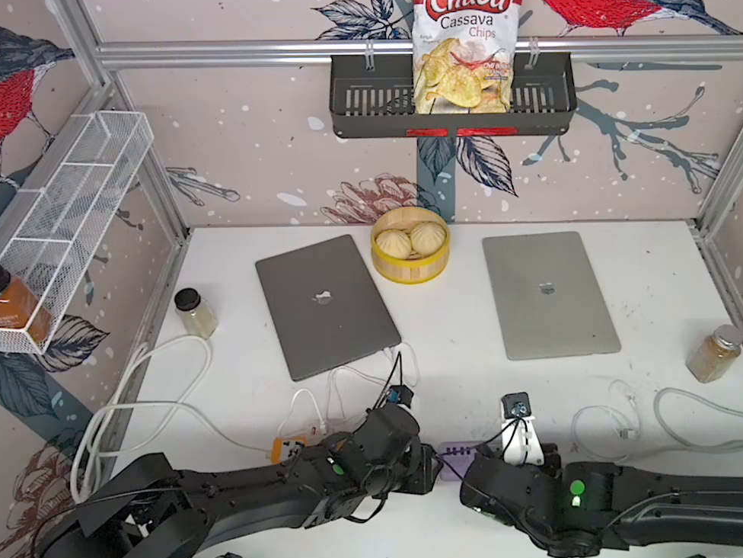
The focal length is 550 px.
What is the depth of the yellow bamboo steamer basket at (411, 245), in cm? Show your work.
Opposite edges: (371, 245), (451, 245)
Real span: about 16.3 cm
Span in the image = 451 - 371 = 80 px
Depth = focal length * real span / span in the image = 550 * 16.3 / 80 = 112.1 cm
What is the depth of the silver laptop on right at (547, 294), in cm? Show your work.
Opposite edges: (496, 305), (598, 284)
Real span: about 21.6 cm
Span in the image = sqrt((598 - 496)^2 + (305 - 284)^2) = 104 px
Depth = focal length * real span / span in the image = 550 * 21.6 / 104 = 114.2 cm
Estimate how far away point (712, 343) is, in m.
0.92
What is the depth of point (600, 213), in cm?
126.1
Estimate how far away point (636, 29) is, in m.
0.96
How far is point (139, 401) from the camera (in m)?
0.96
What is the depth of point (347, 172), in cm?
117.9
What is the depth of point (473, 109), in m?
0.89
